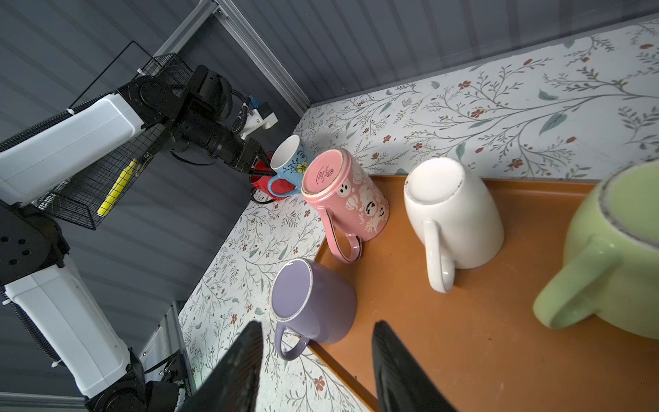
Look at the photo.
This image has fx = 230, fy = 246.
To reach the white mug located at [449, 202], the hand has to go right.
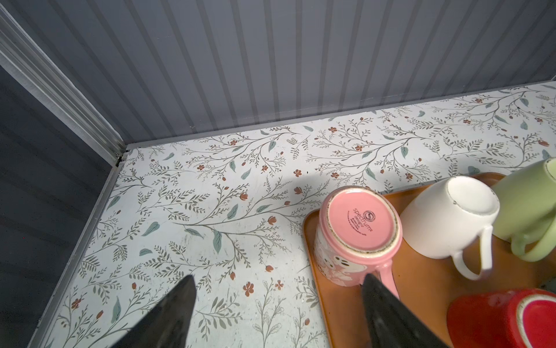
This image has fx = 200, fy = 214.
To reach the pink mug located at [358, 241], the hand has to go right.
